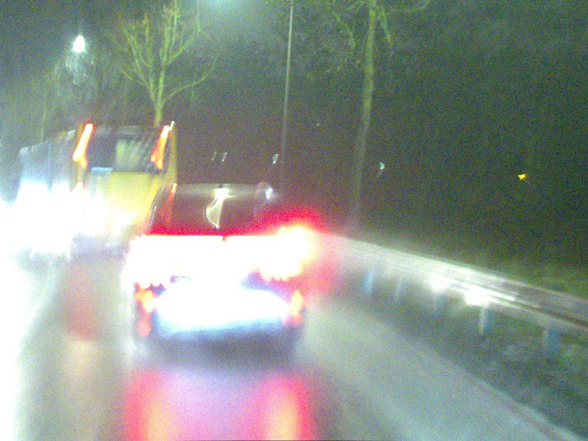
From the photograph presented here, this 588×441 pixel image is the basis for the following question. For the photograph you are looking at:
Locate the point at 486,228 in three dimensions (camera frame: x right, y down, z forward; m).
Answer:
(5.91, 0.25, 38.76)

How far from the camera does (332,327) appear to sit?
11.6 metres

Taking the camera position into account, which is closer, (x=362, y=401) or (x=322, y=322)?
(x=362, y=401)

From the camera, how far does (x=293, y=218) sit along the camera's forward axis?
11546 millimetres

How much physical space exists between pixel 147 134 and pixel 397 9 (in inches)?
385

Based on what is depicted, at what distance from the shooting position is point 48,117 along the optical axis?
69000mm

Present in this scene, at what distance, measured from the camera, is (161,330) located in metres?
11.4

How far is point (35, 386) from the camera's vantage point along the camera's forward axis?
33.3ft

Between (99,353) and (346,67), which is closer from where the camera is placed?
(99,353)

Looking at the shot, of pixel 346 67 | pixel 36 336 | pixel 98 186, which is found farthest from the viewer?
pixel 98 186

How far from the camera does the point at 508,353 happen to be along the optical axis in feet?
36.7

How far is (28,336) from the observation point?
533 inches

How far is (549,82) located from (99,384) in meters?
40.2

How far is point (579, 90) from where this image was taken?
46781 mm

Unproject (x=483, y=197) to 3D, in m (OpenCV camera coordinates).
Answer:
(7.22, -0.88, 48.13)

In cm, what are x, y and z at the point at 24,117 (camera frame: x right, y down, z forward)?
(-1511, -574, 7025)

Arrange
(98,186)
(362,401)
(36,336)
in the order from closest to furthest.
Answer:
(362,401) → (36,336) → (98,186)

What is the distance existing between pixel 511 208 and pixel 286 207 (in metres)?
30.5

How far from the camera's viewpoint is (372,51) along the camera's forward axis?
23372mm

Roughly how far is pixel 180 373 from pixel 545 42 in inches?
1542

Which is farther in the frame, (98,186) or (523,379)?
(98,186)

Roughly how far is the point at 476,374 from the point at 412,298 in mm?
6413

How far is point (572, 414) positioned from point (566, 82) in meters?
41.1
